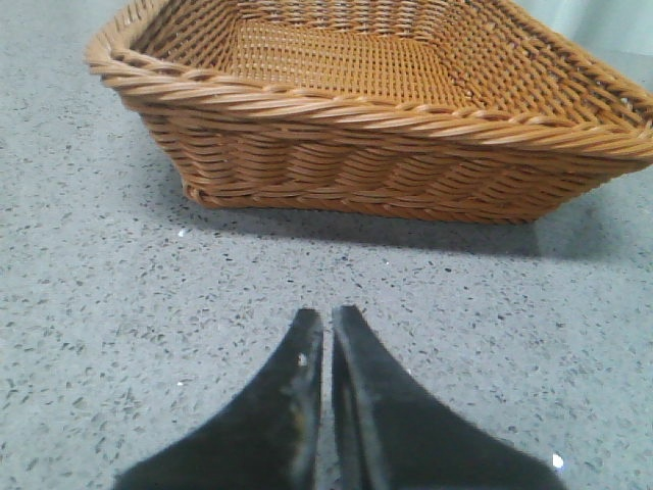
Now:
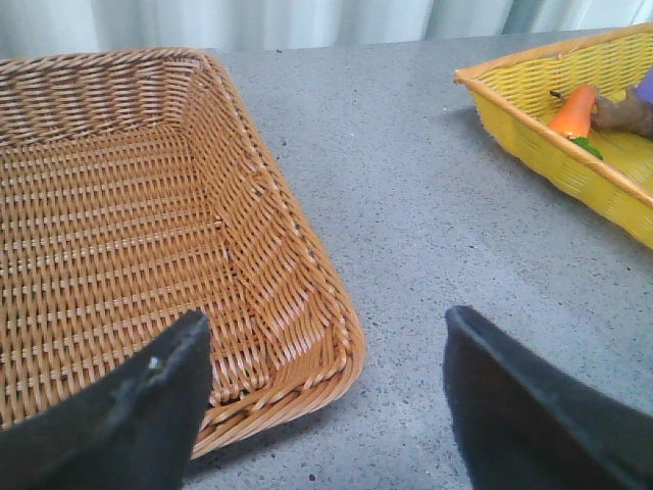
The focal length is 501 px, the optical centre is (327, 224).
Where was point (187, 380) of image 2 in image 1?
on the gripper
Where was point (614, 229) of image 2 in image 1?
out of view
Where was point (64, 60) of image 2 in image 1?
out of view
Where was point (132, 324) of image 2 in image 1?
hidden
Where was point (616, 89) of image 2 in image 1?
out of view
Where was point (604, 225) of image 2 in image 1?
out of view
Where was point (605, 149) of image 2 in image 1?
out of view
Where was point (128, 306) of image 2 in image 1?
hidden
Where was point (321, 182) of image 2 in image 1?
hidden
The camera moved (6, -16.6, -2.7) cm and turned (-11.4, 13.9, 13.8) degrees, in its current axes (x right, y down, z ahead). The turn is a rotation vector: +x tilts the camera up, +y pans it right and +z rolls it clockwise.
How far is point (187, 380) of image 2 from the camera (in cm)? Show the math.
Match in image 1: it moves with the camera, so can't triangulate
Depth by eye ≈ 9.6 cm
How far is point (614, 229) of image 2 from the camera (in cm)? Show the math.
Match in image 1: out of view, so can't triangulate
Depth by eye ≈ 43.6 cm
